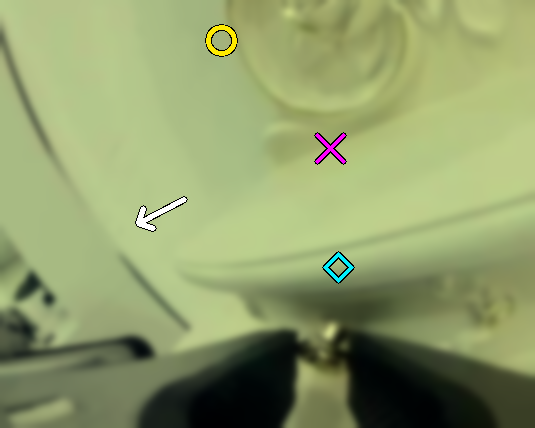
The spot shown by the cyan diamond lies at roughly 6.1cm from the camera.
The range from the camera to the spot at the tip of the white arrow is 59.7cm.
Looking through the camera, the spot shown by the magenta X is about 18.0cm away.
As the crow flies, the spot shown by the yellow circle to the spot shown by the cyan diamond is 25.7cm.
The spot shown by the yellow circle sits 22.7cm from the camera.
